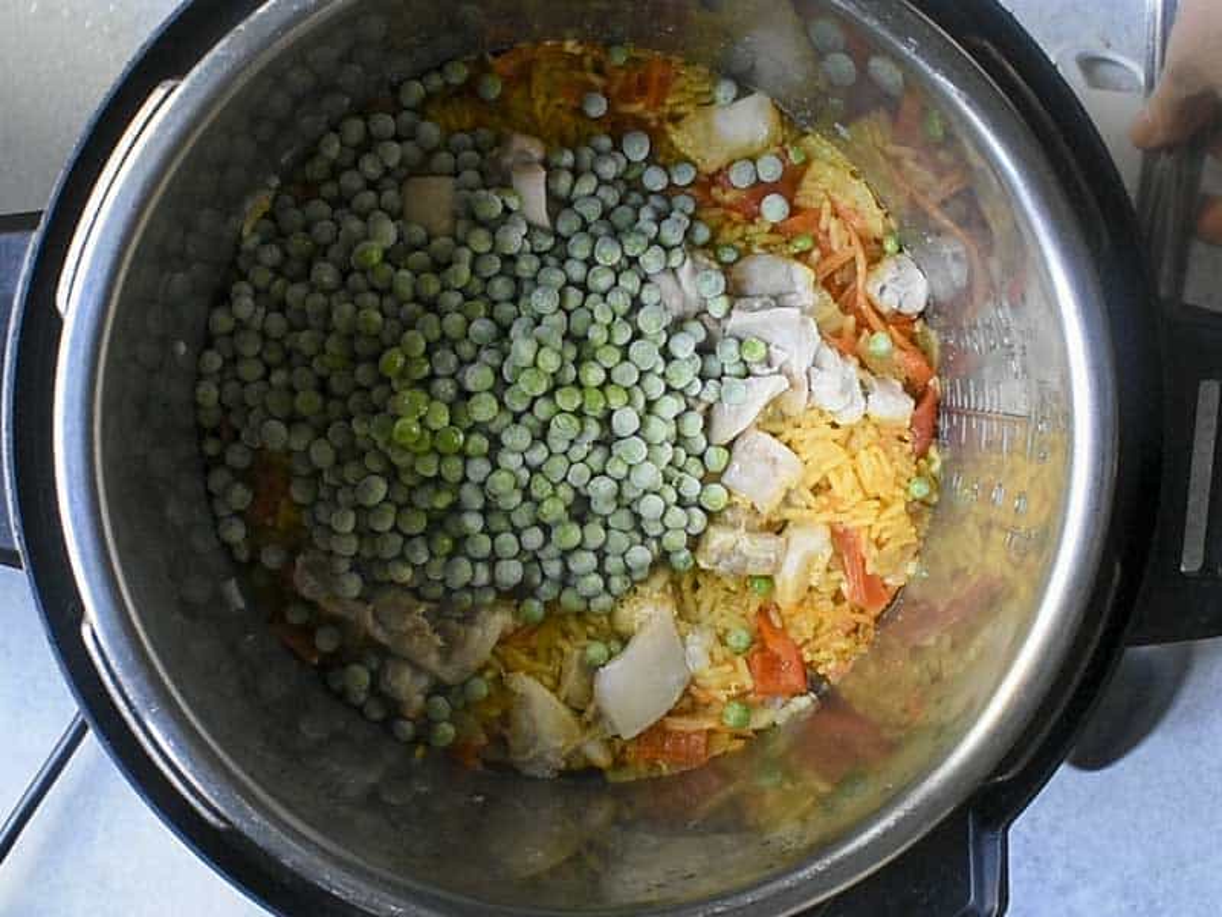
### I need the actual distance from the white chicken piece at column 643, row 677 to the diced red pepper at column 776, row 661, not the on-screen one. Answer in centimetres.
Approx. 4.0 centimetres.

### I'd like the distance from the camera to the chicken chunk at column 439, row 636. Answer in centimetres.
Approx. 63.0 centimetres.

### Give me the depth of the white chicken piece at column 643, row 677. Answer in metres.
Approx. 0.629 metres.

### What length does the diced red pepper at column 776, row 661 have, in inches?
Approx. 1.1 inches.

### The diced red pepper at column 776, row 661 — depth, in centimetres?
Approx. 63.6 centimetres.

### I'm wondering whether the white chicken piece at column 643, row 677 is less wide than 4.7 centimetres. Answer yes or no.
Yes.

